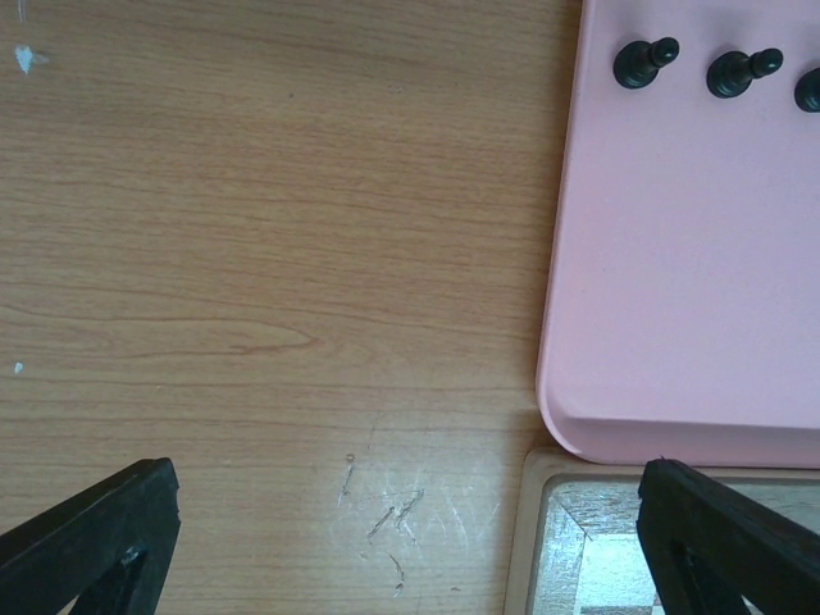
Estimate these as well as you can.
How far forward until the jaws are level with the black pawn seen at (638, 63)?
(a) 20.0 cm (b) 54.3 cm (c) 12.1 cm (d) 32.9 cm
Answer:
(c) 12.1 cm
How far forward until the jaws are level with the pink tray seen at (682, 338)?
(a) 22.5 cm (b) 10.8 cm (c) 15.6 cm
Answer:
(b) 10.8 cm
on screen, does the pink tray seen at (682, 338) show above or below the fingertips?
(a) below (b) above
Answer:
(b) above
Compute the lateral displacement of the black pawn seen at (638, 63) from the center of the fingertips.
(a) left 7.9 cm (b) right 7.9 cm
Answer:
(b) right 7.9 cm
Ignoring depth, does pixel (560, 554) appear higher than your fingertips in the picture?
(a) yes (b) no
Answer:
(b) no
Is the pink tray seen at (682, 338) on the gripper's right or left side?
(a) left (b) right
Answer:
(b) right
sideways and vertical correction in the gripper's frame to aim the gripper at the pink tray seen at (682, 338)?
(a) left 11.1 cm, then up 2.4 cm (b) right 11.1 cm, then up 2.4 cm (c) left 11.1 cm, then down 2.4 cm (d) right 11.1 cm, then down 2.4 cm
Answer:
(d) right 11.1 cm, then down 2.4 cm
